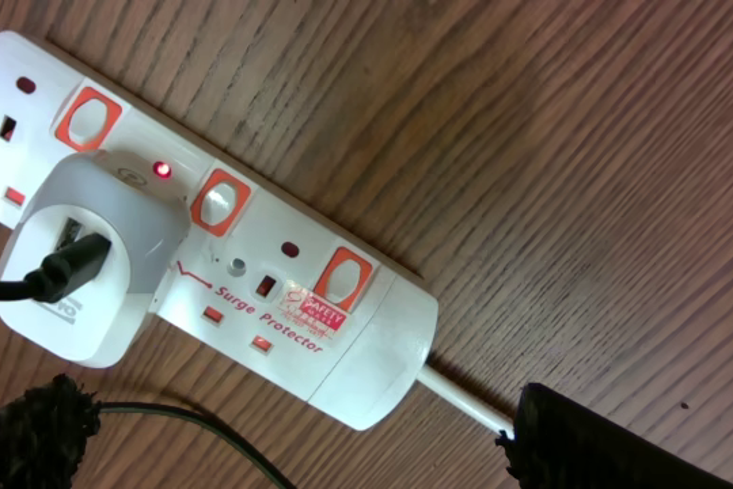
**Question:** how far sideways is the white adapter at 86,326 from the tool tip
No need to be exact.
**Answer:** Left by 69 millimetres.

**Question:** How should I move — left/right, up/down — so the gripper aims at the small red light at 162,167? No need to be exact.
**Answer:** Left by 52 millimetres, up by 30 millimetres.

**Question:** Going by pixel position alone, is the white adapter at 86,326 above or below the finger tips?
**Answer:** Above.

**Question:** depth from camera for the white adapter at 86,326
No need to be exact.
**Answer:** 138 millimetres.

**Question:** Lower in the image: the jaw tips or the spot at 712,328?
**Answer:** The jaw tips.

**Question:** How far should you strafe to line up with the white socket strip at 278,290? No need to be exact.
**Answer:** Left by 10 millimetres.

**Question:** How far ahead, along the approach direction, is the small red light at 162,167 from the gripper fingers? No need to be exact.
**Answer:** 83 millimetres.

